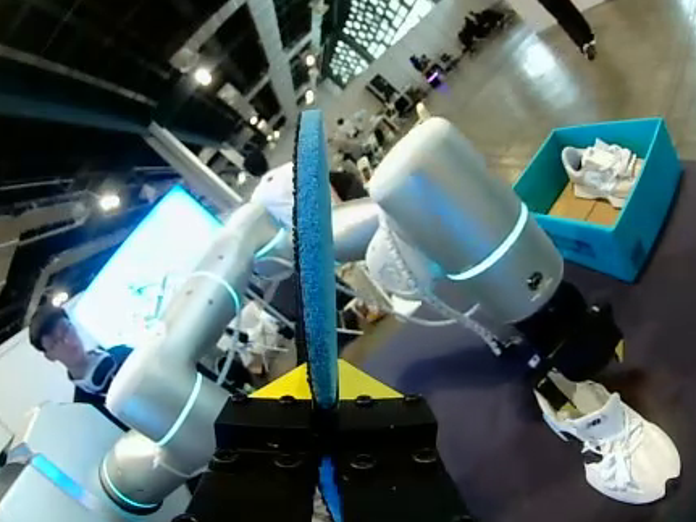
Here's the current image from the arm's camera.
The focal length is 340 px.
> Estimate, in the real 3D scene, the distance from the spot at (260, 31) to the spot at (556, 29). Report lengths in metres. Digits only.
5.68
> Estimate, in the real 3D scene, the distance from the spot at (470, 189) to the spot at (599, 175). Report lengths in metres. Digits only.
0.57
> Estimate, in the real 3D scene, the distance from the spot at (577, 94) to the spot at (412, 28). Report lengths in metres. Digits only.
5.46
